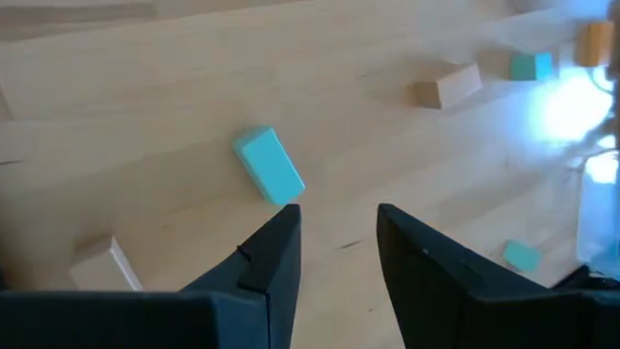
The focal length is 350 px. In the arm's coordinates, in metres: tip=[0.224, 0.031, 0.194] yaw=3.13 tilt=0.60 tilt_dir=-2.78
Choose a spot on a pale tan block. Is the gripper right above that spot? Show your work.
Pale tan block: pixel (100, 271)
Spot straight below the gripper: (178, 155)
Error right in the picture ≈ -0.061 m
Error up in the picture ≈ -0.076 m
Picture right, in the arm's axes = (cos(yaw), sin(yaw)) = (cos(3.13), sin(3.13)) = (-1.000, 0.012)
Picture up, in the arm's axes = (-sin(yaw), cos(yaw)) = (-0.012, -1.000)
Move = error right × picture right + error up × picture up = -0.061 × (-1.000, 0.012) + (-0.076) × (-0.012, -1.000) = (0.062, 0.075) m
Goal = tip + move = (0.224, 0.031) + (0.062, 0.075) = (0.286, 0.106) m
Length of the move = √(0.062² + 0.075²) = 0.097 m
Lined up (within 0.02 m)? 0.097 ≥ 0.02, so no
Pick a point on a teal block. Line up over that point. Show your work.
Teal block: pixel (260, 150)
Spot straight below the gripper: (178, 155)
Error right in the picture ≈ 0.054 m
Error up in the picture ≈ 0.004 m
Picture right, in the arm's axes = (cos(yaw), sin(yaw)) = (cos(3.13), sin(3.13)) = (-1.000, 0.012)
Picture up, in the arm's axes = (-sin(yaw), cos(yaw)) = (-0.012, -1.000)
Move = error right × picture right + error up × picture up = 0.054 × (-1.000, 0.012) + 0.004 × (-0.012, -1.000) = (-0.054, -0.003) m
Goal = tip + move = (0.224, 0.031) + (-0.054, -0.003) = (0.170, 0.028) m
Length of the move = √((-0.054)² + (-0.003)²) = 0.054 m
Lined up before moving (within 0.02 m)? 0.054 ≥ 0.02, so no
